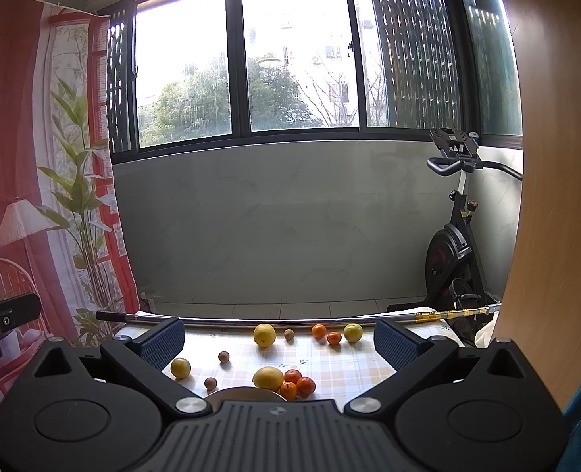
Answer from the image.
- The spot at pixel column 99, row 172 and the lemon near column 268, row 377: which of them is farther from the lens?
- The spot at pixel column 99, row 172.
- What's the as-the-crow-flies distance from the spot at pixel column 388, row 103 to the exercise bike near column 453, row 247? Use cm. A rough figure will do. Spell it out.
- Ninety-seven centimetres.
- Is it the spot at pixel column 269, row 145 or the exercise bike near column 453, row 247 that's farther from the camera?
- The spot at pixel column 269, row 145.
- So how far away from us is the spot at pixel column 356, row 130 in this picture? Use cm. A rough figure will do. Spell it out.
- One hundred sixty-eight centimetres.
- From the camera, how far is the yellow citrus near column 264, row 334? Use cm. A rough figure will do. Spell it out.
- Sixty-eight centimetres.
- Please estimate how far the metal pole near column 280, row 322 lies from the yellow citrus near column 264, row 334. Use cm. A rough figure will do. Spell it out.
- Nine centimetres.
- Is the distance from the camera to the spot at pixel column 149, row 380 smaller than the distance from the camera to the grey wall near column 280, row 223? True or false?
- True.
